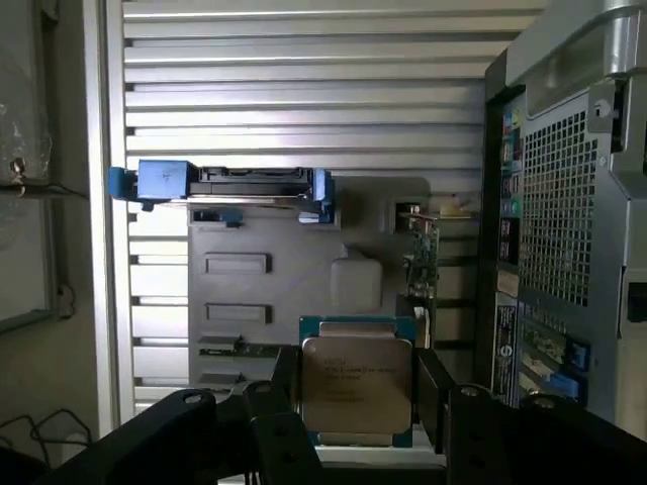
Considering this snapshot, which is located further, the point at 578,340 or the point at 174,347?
the point at 174,347

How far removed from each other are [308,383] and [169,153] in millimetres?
301

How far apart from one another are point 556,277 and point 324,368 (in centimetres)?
18.7

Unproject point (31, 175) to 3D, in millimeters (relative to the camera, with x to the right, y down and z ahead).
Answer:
(-778, -193, 1053)

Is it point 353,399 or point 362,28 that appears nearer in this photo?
point 353,399

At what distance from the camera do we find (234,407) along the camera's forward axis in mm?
103

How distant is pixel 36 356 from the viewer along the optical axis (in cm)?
124.8

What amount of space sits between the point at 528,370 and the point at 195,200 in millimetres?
259

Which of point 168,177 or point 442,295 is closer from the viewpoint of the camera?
point 168,177

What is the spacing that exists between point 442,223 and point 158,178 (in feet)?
0.81

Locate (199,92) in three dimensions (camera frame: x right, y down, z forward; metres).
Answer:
(-0.112, -0.142, 0.362)

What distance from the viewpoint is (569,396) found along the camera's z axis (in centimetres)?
23.4

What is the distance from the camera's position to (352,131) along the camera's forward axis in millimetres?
357

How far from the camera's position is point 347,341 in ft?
0.44

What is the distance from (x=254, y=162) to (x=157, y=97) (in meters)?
0.11

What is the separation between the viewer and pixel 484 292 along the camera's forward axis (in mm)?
344

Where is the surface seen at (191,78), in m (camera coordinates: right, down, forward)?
(-0.120, -0.154, 0.361)

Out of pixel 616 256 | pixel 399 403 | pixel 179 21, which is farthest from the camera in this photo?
pixel 179 21

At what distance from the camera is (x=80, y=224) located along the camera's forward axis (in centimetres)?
120.2

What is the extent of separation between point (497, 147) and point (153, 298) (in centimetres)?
33.9

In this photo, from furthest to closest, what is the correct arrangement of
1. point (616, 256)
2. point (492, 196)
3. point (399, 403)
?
1. point (492, 196)
2. point (616, 256)
3. point (399, 403)

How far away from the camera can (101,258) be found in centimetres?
37.3

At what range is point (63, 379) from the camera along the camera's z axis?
125.0 centimetres
